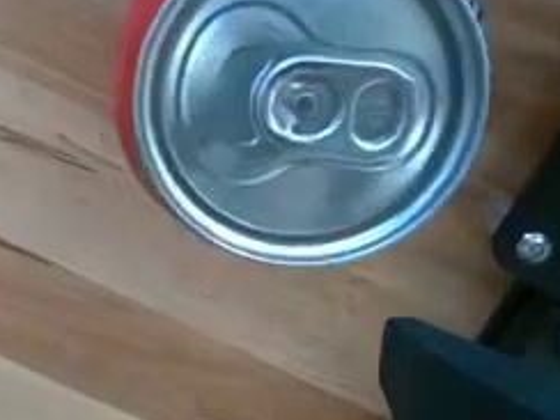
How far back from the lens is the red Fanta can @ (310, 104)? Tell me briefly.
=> The depth of the red Fanta can @ (310, 104) is 0.122m.
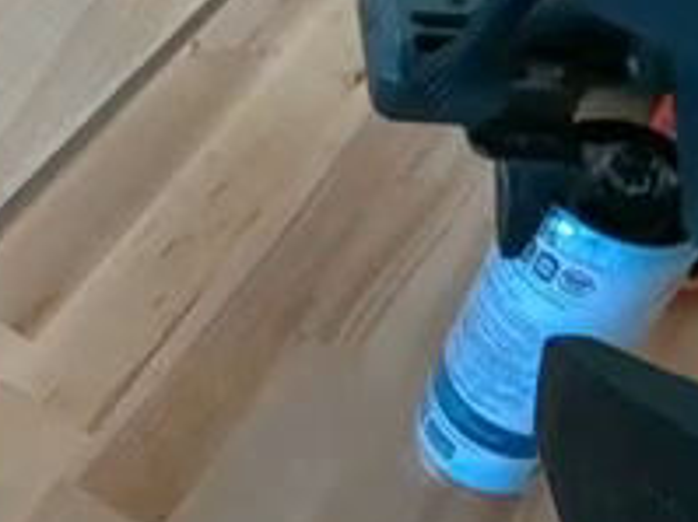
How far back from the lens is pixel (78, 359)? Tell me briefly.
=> The depth of pixel (78, 359) is 0.475m.
